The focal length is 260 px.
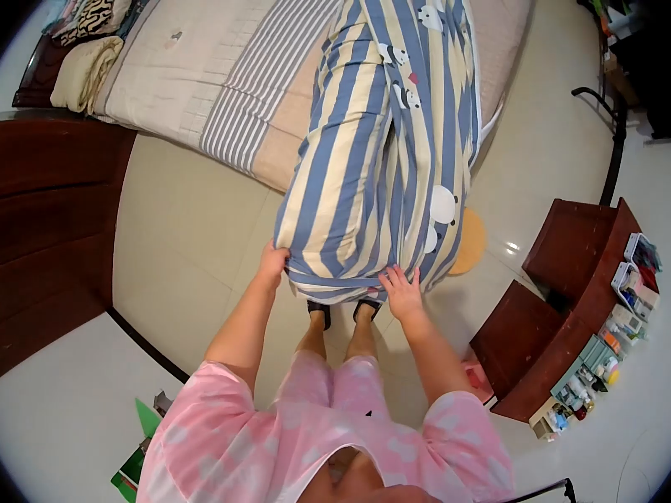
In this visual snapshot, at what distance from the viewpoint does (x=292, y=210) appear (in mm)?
537

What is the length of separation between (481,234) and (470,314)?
1.546ft

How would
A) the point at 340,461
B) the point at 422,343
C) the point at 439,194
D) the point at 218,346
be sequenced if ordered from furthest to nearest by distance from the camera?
the point at 439,194, the point at 422,343, the point at 218,346, the point at 340,461

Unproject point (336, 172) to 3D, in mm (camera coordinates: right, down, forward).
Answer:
(1, -159, 506)

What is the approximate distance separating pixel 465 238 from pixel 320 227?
581 mm

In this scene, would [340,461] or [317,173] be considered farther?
[317,173]

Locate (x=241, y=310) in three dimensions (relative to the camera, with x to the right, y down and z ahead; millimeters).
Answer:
(-175, 109, 449)

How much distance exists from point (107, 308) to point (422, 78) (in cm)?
257.4

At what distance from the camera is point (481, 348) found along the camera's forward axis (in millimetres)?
1030

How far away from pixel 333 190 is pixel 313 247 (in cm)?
12.9

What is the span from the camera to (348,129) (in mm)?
488

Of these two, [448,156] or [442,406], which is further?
[448,156]

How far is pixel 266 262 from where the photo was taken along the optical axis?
0.546m

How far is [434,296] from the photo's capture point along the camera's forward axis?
114.2 centimetres

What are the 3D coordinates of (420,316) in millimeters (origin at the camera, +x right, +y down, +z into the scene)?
(181, 139, 520)

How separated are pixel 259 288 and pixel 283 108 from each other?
0.525 m

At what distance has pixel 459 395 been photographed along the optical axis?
1.042ft

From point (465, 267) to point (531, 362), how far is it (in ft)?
1.533

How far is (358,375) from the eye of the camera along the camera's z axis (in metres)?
0.712

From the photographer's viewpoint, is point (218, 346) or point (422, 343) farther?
point (422, 343)

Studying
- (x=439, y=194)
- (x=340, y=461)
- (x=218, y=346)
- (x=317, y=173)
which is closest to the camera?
(x=340, y=461)

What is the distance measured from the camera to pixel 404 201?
1.986ft

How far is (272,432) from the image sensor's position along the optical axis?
26.0cm
